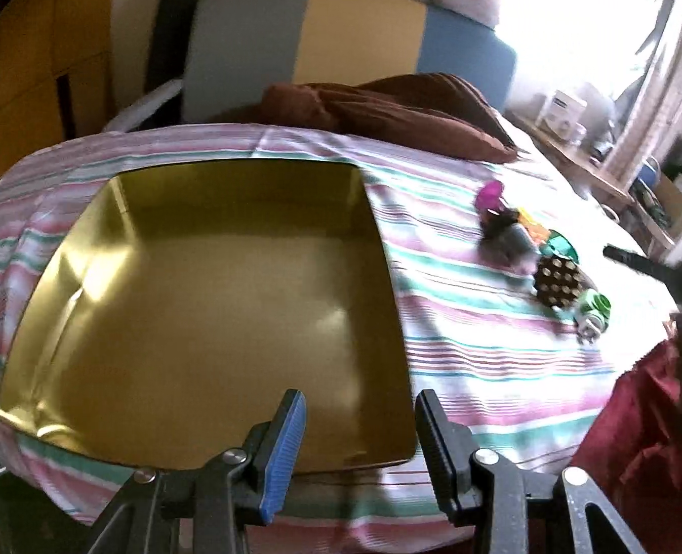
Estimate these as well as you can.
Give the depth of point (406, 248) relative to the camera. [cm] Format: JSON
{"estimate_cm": 31.0}
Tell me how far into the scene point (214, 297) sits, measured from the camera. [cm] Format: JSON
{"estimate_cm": 23.9}
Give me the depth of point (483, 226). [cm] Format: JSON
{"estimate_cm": 36.6}
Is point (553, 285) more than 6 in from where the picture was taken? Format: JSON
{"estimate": true}
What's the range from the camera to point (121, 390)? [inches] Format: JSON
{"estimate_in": 6.9}
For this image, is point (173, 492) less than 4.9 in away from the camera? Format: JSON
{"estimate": true}
